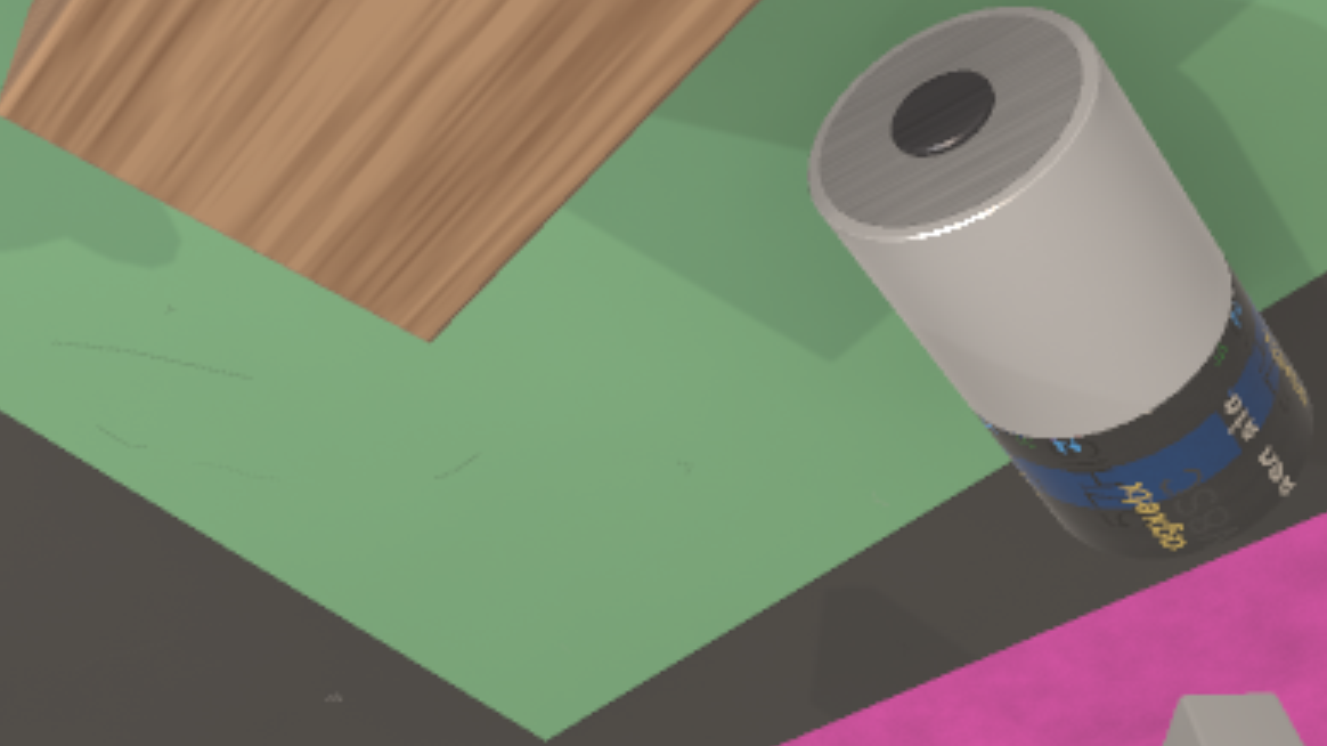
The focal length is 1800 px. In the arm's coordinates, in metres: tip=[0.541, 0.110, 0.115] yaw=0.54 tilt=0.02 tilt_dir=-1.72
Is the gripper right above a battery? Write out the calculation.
Battery: pixel (1065, 282)
Where the gripper would land: (458, 61)
Error right in the picture ≈ 0.062 m
Error up in the picture ≈ -0.007 m
Picture right, in the arm's axes = (cos(yaw), sin(yaw)) = (cos(0.54), sin(0.54)) = (0.858, 0.514)
Picture up, in the arm's axes = (-sin(yaw), cos(yaw)) = (-0.514, 0.858)
Move = error right · picture right + error up · picture up = 0.062 · (0.858, 0.514) + (-0.007) · (-0.514, 0.858) = (0.057, 0.026) m
Target = tip + move = (0.541, 0.110) + (0.057, 0.026) = (0.598, 0.136) m
Length of the move = √(0.057² + 0.026²) = 0.063 m
Lined up (within 0.02 m)? 0.063 ≥ 0.02, so no
